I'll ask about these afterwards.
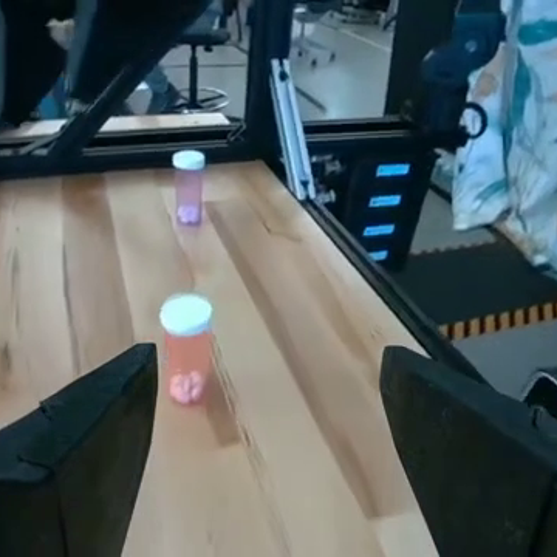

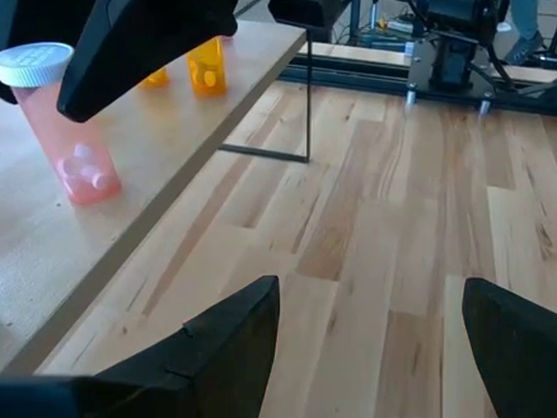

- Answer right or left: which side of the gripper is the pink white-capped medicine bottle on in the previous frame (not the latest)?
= left
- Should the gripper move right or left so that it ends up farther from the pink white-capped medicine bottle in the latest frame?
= right
